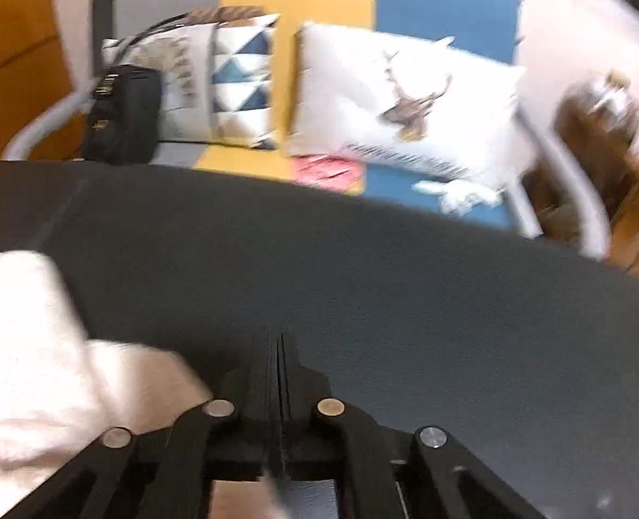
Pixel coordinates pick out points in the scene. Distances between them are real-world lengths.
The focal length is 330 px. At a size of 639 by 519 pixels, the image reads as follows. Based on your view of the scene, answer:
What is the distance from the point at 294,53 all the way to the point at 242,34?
148 mm

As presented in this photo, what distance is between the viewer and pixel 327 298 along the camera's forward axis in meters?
0.263

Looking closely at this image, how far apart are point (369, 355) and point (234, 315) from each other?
0.106 m

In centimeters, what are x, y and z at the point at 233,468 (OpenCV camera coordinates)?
(-1.8, 4.9, 6.5)

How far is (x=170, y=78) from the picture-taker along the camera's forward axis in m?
0.650

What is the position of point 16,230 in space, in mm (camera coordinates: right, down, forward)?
(-367, -35, 281)

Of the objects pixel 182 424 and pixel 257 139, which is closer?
pixel 182 424

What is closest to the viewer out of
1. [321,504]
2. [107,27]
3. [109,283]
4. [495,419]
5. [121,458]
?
[121,458]

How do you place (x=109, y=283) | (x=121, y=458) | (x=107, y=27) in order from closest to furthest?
1. (x=121, y=458)
2. (x=109, y=283)
3. (x=107, y=27)

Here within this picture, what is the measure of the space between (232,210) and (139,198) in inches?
4.40

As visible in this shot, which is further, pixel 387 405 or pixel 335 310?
pixel 335 310

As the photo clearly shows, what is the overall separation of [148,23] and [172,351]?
3.066ft

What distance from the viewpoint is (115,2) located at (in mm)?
638

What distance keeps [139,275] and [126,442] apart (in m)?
0.231

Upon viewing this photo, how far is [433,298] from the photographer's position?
0.903 feet

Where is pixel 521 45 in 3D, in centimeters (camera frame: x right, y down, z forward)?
(68.9, -67.4, 76.5)

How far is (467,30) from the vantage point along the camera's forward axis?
1.990 ft

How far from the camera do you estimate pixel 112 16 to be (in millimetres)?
676

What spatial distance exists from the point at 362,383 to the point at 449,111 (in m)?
0.615

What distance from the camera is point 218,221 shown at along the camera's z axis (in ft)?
1.010

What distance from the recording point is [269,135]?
75.7 cm

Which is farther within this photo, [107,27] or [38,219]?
[107,27]

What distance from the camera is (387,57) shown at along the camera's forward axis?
59.4cm
